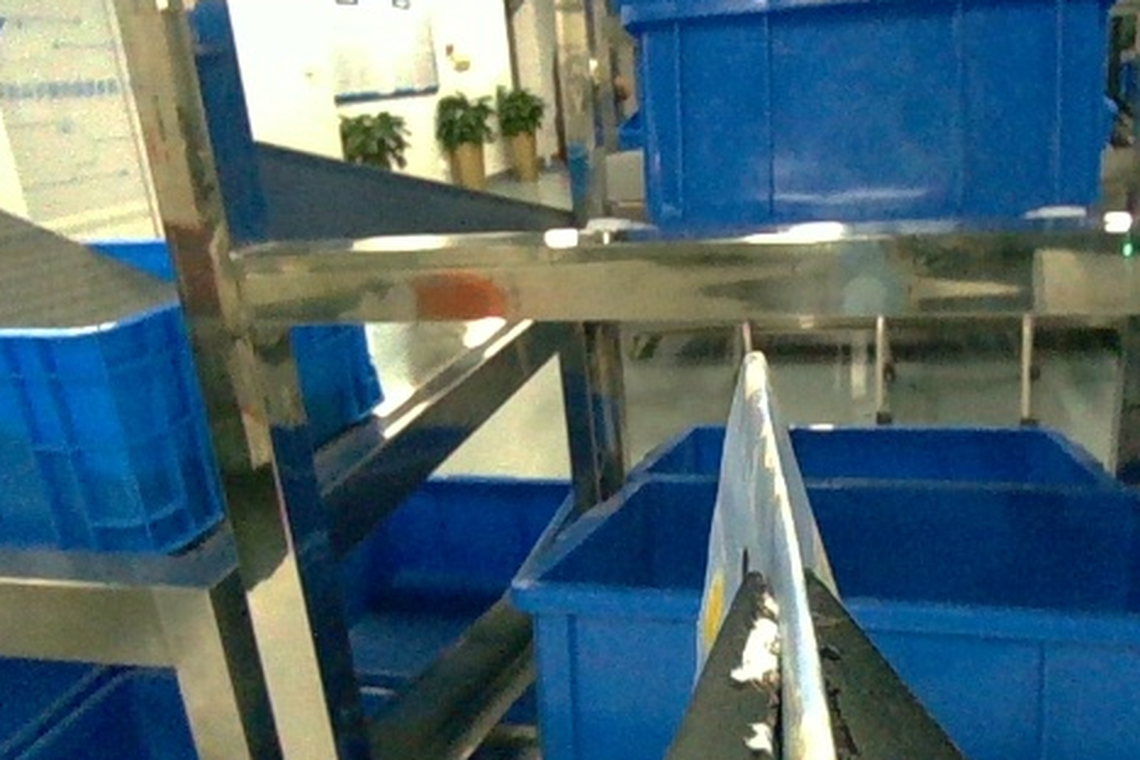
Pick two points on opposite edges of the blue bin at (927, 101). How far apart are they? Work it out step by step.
Actual span ≈ 32.6 cm
Endpoints: (646, 121), (1103, 89)
Span in pixels = √((1103 - 646)² + (121 - 89)²) = 458 px
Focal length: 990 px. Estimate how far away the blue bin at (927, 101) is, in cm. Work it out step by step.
Distance = focal length · actual span / span in pixels = 990 · 32.6 / 458 = 70.5 cm
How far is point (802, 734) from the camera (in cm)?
7.7
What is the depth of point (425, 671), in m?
0.79
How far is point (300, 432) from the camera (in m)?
0.56
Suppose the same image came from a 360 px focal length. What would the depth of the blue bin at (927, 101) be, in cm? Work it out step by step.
Distance = focal length · actual span / span in pixels = 360 · 32.6 / 458 = 25.6 cm
